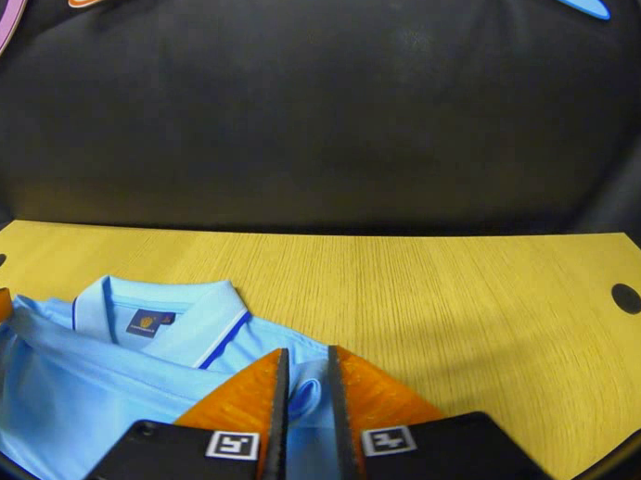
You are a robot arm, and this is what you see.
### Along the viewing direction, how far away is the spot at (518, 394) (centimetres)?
15.5cm

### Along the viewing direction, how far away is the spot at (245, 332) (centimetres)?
22.2cm

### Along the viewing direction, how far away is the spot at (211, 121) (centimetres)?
25.6cm

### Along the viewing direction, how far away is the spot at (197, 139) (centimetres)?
26.9cm

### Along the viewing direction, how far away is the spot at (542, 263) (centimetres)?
28.0cm

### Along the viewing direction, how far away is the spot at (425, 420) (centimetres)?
7.4cm

